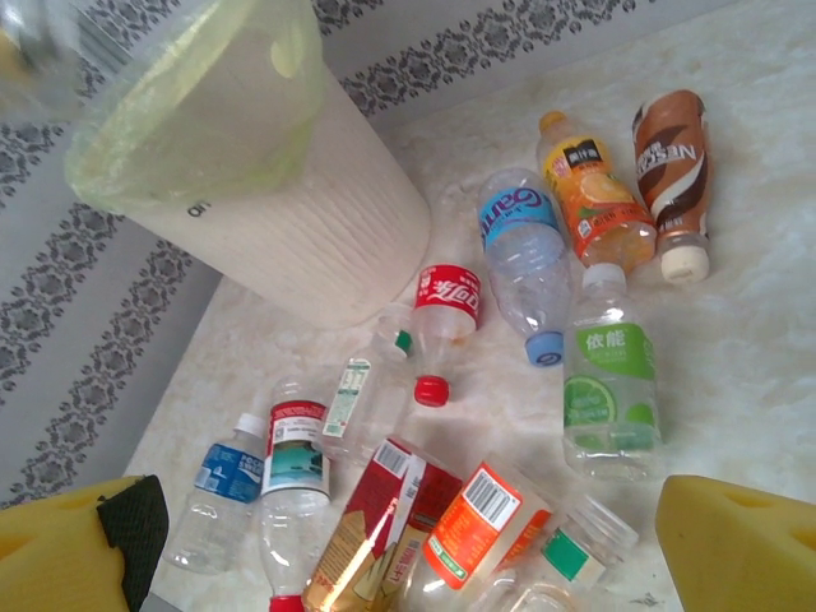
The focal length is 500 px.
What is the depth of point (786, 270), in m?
0.353
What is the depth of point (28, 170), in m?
0.720
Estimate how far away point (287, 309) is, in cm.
58.7
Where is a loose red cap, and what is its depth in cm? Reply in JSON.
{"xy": [430, 390], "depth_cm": 42.9}
